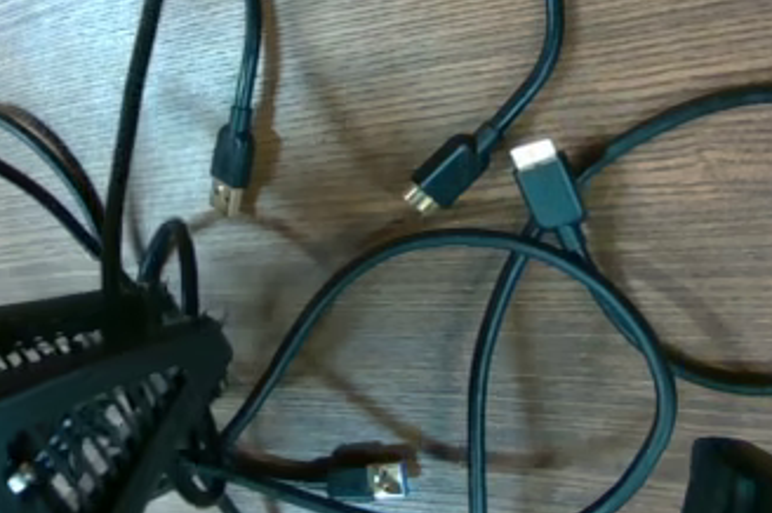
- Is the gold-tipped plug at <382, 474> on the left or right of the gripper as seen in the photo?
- right
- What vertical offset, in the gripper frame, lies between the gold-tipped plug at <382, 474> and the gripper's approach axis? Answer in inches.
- down: 5 in
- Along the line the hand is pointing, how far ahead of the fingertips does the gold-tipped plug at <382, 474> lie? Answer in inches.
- 5 in
